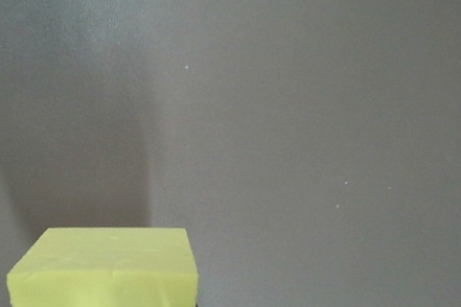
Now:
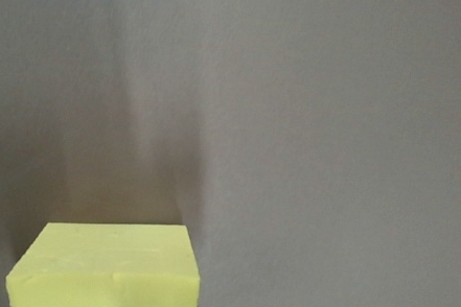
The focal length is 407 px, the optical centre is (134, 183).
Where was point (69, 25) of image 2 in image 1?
out of view
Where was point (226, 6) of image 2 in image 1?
out of view
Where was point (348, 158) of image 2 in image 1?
out of view
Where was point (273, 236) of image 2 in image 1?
out of view
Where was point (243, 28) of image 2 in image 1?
out of view
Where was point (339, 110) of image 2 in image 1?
out of view
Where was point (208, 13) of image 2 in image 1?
out of view
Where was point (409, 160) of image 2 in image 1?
out of view
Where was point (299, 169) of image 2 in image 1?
out of view
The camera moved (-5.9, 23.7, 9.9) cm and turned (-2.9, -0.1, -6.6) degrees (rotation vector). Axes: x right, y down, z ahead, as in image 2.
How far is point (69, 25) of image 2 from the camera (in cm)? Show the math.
In image 1: out of view, so can't triangulate
Depth ~ 16.6 cm
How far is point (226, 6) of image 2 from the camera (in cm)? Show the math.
In image 1: out of view, so can't triangulate
Depth ~ 16.8 cm
